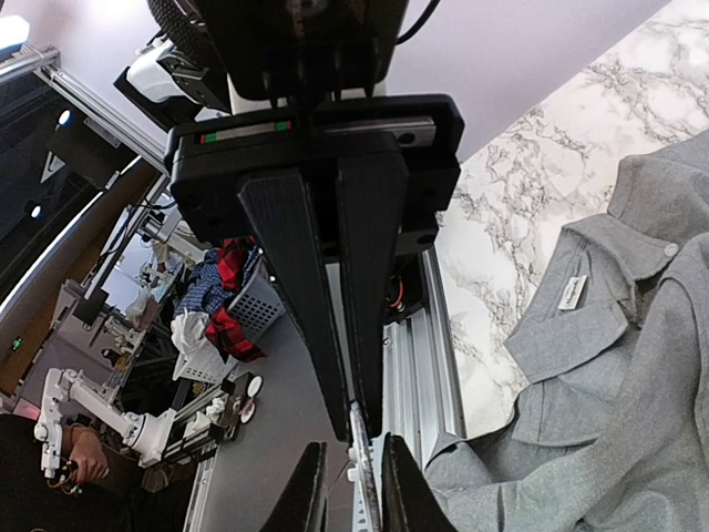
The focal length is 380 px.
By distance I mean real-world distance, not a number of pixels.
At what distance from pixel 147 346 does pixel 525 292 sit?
10.579 feet

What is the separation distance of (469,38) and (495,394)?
51.4 cm

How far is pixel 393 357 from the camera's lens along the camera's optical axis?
0.434m

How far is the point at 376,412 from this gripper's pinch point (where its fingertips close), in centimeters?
1.4

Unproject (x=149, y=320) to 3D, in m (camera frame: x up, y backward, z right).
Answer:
(-0.490, -2.957, -1.678)

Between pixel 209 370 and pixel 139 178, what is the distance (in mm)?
4454

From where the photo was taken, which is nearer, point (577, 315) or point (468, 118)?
point (577, 315)

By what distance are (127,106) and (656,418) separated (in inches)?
32.43

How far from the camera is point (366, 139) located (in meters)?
0.111

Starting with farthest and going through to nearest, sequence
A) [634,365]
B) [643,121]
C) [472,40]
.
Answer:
[472,40], [643,121], [634,365]

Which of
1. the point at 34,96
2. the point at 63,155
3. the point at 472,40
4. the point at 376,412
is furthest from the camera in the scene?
the point at 34,96

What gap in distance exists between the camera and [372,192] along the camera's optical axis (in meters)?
0.105

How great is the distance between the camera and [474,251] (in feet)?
1.431

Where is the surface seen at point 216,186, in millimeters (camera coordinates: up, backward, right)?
(23, -111, -39)

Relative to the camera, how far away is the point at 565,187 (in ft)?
1.217

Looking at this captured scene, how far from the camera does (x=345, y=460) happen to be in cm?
38.7

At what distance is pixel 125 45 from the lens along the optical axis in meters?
0.529

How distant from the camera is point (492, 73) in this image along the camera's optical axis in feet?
1.753

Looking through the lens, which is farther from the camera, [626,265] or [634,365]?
[626,265]

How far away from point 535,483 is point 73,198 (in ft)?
16.982

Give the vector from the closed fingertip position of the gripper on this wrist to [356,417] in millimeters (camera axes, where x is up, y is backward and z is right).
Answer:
(11, -2, 2)

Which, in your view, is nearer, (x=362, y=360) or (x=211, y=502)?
(x=362, y=360)

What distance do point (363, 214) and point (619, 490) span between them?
0.202 metres

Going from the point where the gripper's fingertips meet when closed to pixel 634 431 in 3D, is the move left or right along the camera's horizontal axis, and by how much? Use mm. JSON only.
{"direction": "right", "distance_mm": 130}

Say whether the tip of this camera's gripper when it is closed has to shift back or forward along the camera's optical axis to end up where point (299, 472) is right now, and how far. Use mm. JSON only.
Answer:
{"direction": "back", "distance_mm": 17}

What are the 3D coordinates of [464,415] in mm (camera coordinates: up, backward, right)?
(-136, -314, 107)

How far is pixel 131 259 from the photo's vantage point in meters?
3.267
